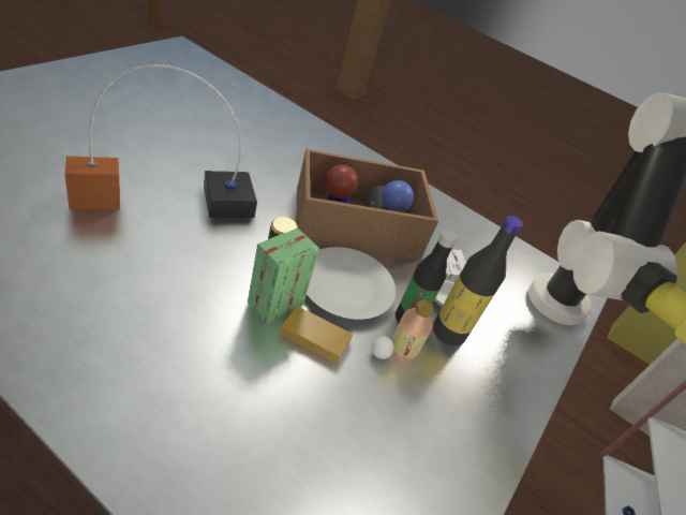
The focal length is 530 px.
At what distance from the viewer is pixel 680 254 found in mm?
2045

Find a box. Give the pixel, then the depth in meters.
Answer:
(315, 334), 0.990 meters

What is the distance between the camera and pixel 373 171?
131.1 centimetres

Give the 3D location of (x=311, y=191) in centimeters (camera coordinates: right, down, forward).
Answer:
(-8.0, -16.6, 134.3)

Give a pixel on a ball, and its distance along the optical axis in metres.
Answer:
[398, 196], 1.193 metres

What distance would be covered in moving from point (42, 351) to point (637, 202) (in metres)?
1.021

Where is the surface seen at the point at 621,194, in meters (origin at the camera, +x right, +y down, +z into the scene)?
(0.545, -0.123, 1.045)

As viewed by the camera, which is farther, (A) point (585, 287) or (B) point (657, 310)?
(A) point (585, 287)

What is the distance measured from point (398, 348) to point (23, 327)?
648mm

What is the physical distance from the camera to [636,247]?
34.43 inches

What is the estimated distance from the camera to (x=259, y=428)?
2.799 ft

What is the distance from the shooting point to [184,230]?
1.142m

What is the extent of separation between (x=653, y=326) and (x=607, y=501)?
31.66 inches

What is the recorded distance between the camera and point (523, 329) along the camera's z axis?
1171mm

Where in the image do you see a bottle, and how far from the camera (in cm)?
[413, 332], 96.6 cm

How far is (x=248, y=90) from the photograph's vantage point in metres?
1.664

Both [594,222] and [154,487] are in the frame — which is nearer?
[154,487]

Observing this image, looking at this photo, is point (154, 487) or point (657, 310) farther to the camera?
point (657, 310)

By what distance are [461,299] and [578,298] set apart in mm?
357

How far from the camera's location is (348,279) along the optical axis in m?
1.148
